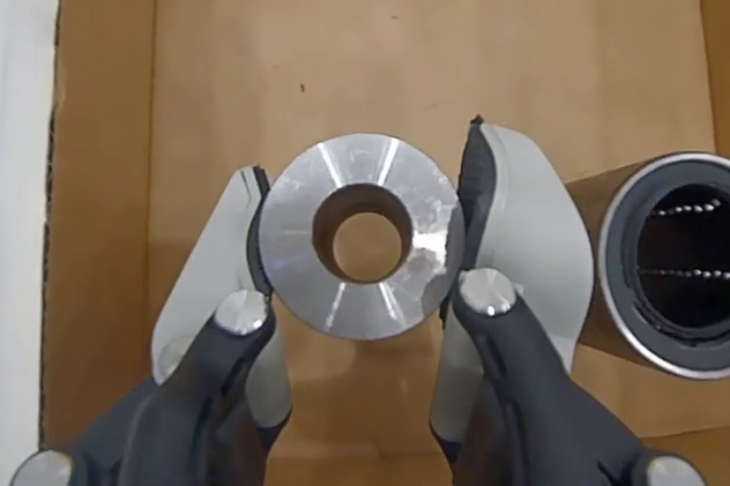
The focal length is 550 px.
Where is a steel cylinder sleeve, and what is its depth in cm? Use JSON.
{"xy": [698, 258], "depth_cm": 14.1}
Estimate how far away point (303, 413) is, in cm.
17.7
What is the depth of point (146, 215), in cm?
17.6
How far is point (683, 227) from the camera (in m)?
0.143
